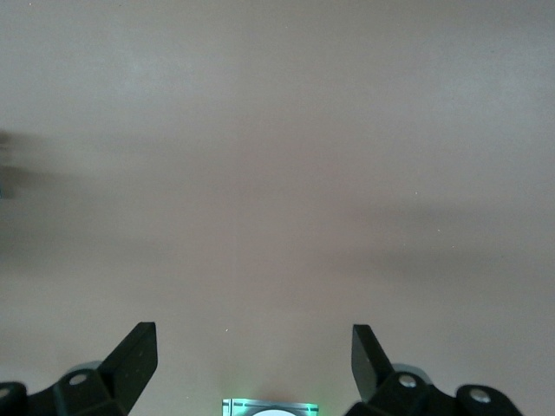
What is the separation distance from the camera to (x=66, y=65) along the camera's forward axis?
531mm

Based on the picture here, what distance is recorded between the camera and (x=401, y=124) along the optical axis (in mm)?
541

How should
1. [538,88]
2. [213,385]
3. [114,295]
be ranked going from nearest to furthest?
[538,88] → [114,295] → [213,385]

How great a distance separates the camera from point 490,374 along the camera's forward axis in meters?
0.649

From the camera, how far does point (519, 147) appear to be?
0.545 metres

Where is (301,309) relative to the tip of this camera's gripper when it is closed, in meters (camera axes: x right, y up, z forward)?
(0.051, -0.128, 0.462)

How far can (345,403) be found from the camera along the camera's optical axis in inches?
26.59

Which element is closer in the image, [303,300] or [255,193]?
[255,193]

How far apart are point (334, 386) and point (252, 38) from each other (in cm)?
65.3

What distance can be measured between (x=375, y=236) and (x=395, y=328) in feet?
0.627

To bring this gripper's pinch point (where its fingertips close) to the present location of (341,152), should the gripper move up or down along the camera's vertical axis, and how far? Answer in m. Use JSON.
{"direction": "up", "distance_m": 0.153}

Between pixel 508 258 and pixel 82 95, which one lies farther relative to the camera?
pixel 508 258

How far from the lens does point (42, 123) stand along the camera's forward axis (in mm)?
554

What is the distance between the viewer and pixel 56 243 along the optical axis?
606 millimetres

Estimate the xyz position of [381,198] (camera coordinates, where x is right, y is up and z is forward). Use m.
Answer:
(0.174, 0.019, 0.571)

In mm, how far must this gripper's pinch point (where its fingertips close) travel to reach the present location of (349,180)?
435

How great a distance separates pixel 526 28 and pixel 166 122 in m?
0.574

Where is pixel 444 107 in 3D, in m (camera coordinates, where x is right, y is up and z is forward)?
(0.263, 0.164, 0.532)

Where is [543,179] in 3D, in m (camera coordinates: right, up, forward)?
(0.441, 0.049, 0.556)

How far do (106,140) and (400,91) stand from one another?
488mm

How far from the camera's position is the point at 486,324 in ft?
2.045

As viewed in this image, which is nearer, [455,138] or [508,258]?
[455,138]

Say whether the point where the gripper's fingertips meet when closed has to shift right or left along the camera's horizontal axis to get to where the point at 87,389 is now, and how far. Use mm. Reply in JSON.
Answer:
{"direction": "left", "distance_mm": 48}

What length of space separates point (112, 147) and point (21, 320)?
0.399 m

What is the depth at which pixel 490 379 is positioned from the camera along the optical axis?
65.1 centimetres

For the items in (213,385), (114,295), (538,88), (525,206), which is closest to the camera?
(538,88)

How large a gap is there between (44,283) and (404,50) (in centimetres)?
75.2
